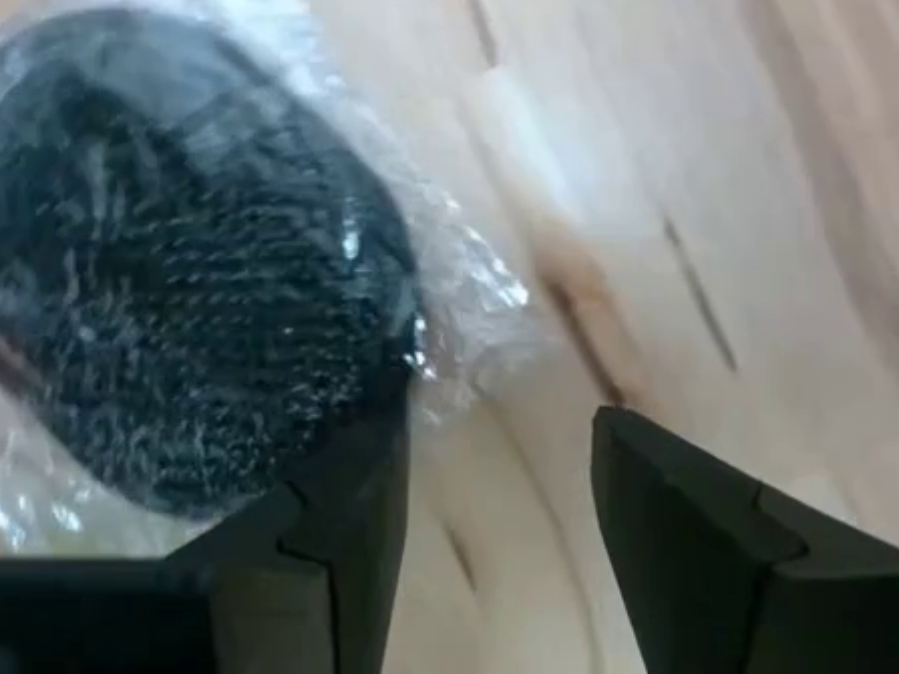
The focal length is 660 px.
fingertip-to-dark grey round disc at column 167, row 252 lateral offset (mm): 57 left
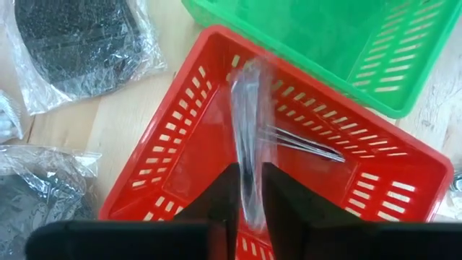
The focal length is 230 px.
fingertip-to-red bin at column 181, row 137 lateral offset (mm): 44 left
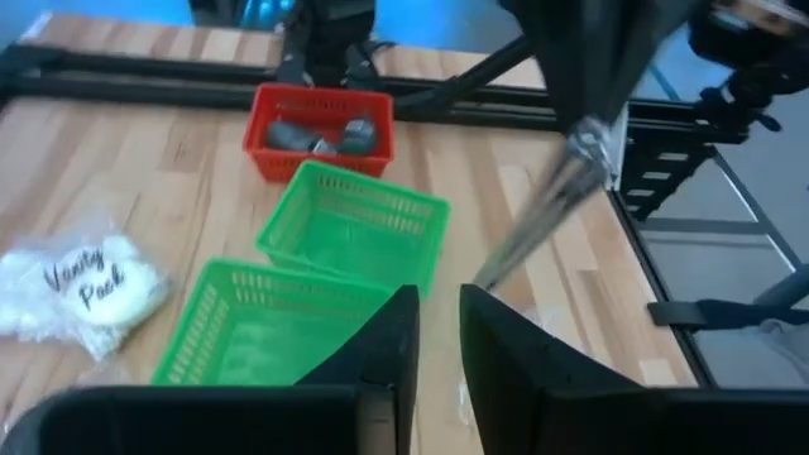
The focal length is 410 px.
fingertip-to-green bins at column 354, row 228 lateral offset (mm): 67 left
